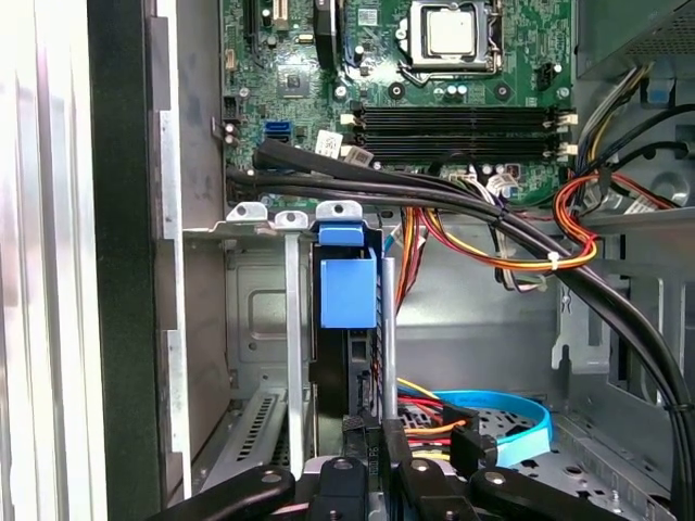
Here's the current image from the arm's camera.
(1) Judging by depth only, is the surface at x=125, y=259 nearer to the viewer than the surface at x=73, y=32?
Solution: Yes
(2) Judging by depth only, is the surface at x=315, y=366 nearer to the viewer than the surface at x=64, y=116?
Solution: Yes
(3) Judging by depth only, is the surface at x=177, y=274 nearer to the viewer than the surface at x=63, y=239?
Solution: Yes
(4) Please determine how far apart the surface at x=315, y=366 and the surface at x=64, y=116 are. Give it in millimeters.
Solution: ~287 mm
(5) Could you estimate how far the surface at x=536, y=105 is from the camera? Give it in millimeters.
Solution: ~303 mm
